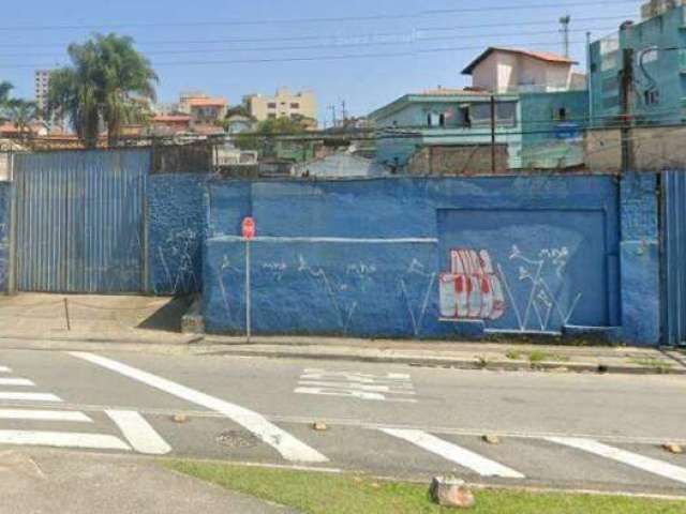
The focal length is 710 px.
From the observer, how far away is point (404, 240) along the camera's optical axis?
15.4m

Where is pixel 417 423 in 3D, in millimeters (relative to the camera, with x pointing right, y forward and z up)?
(905, 8594, -2025)

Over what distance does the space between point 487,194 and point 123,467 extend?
1073cm

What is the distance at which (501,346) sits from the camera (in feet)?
48.0

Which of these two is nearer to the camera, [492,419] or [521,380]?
[492,419]

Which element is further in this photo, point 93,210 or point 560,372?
point 93,210

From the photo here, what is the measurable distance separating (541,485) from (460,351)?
7.73 m

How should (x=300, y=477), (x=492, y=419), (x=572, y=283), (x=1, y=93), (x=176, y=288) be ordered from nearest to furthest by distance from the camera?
(x=300, y=477) < (x=492, y=419) < (x=572, y=283) < (x=176, y=288) < (x=1, y=93)

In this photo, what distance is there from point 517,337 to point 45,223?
13.4 m

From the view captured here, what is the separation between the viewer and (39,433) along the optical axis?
769 cm

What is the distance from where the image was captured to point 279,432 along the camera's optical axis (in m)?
8.01

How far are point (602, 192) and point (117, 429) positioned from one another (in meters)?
11.1

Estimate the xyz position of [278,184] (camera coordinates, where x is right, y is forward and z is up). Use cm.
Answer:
(-146, 1594, 163)

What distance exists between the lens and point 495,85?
6406 centimetres

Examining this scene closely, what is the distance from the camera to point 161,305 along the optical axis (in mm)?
18250

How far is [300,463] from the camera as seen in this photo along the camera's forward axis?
6930 millimetres

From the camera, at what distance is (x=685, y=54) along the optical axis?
4881 centimetres

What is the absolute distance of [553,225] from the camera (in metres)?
15.0

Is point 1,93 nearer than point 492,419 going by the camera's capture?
No

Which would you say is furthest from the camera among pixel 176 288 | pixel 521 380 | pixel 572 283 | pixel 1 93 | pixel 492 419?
pixel 1 93

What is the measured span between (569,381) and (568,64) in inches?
2285

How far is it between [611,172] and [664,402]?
246 inches

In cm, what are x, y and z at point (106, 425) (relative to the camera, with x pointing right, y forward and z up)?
(-271, 810, -193)
